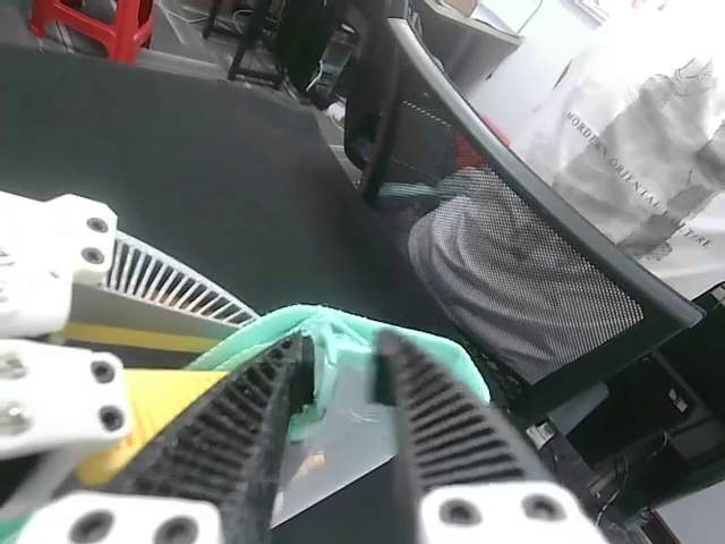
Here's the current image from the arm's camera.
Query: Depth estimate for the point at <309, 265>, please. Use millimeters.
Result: 530 millimeters
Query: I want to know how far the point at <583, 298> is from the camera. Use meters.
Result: 0.558 meters
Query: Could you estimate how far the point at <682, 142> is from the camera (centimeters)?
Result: 58.4 centimeters
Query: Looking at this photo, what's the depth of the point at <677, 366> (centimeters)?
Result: 119.5 centimeters
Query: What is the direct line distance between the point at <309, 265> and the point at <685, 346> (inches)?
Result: 40.4 inches
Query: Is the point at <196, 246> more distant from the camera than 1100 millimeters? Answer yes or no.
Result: no
